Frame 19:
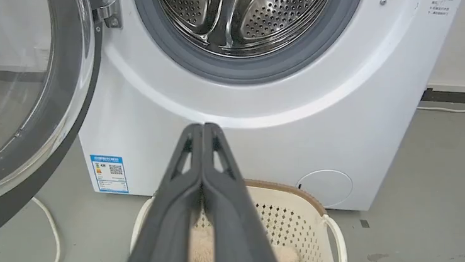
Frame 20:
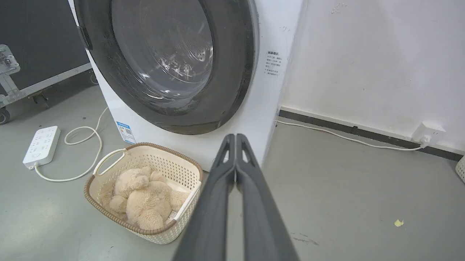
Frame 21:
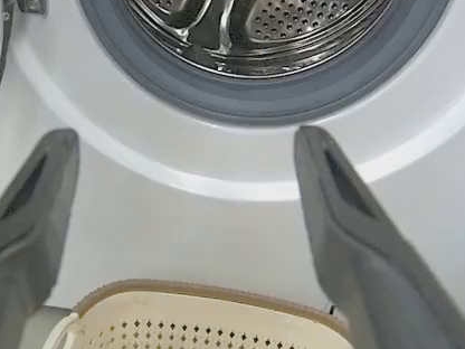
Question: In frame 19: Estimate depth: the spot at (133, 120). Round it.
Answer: Looking through the camera, the spot at (133, 120) is about 56 cm away.

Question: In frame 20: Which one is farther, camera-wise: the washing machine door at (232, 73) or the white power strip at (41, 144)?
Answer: Of the washing machine door at (232, 73) and the white power strip at (41, 144), the one with the larger depth is the white power strip.

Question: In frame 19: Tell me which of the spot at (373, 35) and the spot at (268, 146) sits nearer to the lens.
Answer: Of the two, the spot at (373, 35) and the spot at (268, 146), the one nearest the camera is the spot at (373, 35).

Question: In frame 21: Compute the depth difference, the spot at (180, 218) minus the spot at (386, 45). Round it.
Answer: With the spot at (386, 45) set to zero depth, the spot at (180, 218) sits at 10 cm.

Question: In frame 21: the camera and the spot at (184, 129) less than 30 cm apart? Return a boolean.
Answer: False

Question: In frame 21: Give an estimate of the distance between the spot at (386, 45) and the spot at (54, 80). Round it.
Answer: The distance from the spot at (386, 45) to the spot at (54, 80) is 32 cm.

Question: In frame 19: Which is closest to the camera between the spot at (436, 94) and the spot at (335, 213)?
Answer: Between the spot at (436, 94) and the spot at (335, 213), the lens is nearest to the spot at (335, 213).

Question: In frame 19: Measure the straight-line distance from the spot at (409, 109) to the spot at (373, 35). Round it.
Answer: The distance of the spot at (409, 109) from the spot at (373, 35) is about 15 cm.

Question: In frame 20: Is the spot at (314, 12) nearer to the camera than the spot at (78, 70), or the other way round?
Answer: The nearer to the camera, of the spot at (78, 70) and the spot at (314, 12), is the spot at (314, 12).

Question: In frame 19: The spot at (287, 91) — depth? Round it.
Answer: Relative to the camera, the spot at (287, 91) sits at a depth of 53 cm.

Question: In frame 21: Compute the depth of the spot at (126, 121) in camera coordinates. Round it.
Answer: Measured from the camera, the spot at (126, 121) is 55 cm away.

